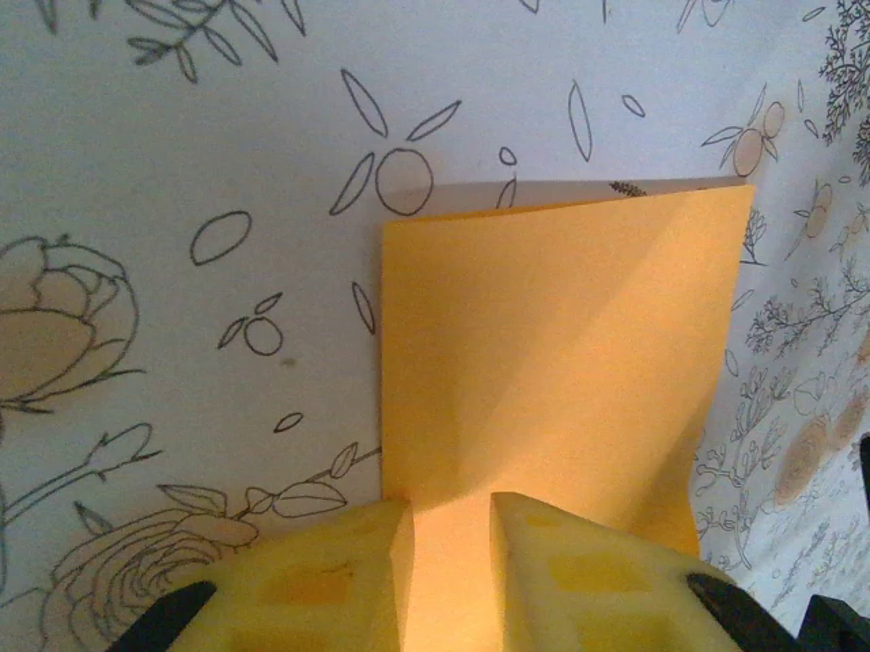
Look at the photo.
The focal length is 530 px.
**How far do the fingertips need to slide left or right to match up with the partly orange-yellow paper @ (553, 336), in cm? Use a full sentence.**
The left/right gap between the gripper fingers and the partly orange-yellow paper @ (553, 336) measures 1.9 cm right.

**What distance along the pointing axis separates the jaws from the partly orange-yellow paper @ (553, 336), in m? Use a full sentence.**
The along-axis distance from the fingertips to the partly orange-yellow paper @ (553, 336) works out to 0.019 m.

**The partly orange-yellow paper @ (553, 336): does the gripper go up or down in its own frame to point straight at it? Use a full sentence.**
In gripper coordinates, pointing straight at the partly orange-yellow paper @ (553, 336) requires the gripper to move up.

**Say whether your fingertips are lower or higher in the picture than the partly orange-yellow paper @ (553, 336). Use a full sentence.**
The fingertips are lower in the picture.

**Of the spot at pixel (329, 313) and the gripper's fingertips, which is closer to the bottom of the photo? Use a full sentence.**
The gripper's fingertips are nearer the bottom of the photo than the spot at pixel (329, 313).

